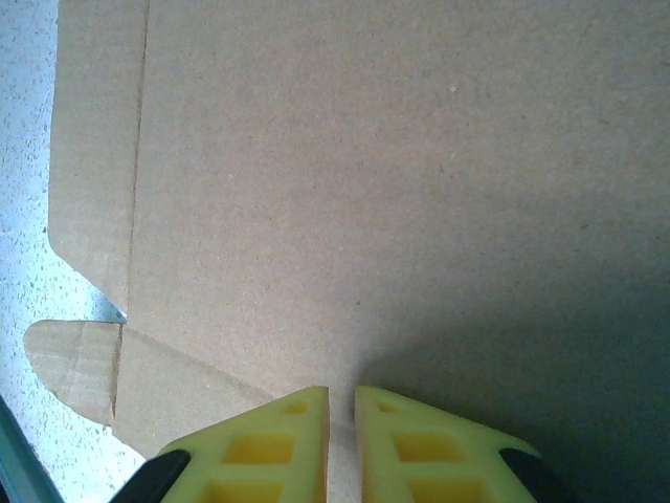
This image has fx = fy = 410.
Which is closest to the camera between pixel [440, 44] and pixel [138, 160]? Pixel [440, 44]
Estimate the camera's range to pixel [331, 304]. 10.2 centimeters
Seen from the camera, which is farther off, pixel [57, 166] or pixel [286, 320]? Pixel [57, 166]
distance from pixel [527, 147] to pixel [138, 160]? 14.7 centimeters
